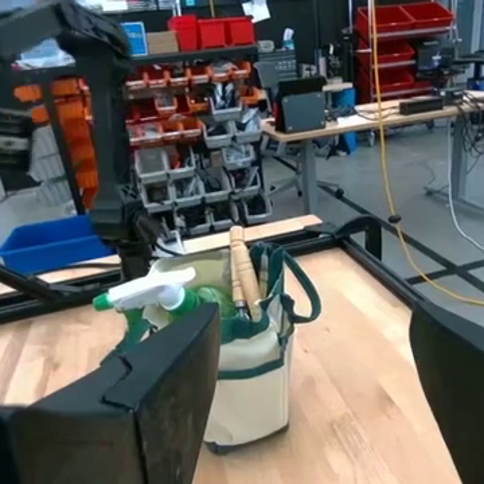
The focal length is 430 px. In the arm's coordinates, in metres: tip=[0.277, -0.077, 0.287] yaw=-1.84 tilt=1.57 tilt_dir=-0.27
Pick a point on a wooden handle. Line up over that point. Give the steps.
Wooden handle: pixel (239, 260)
Spot straight below the gripper: below the picture
Error right in the picture ≈ -0.059 m
Error up in the picture ≈ 0.347 m
Picture right, in the arm's axes = (cos(yaw), sin(yaw)) = (cos(-1.84), sin(-1.84)) = (-0.266, -0.964)
Picture up, in the arm's axes = (-sin(yaw), cos(yaw)) = (0.964, -0.266)
Move = error right × picture right + error up × picture up = -0.059 × (-0.266, -0.964) + 0.347 × (0.964, -0.266) = (0.350, -0.035) m
Target = tip + move = (0.277, -0.077) + (0.350, -0.035) = (0.627, -0.112) m
Length of the move = √(0.350² + (-0.035)²) = 0.352 m
Lined up already (within 0.02 m)? 0.352 ≥ 0.02, so no
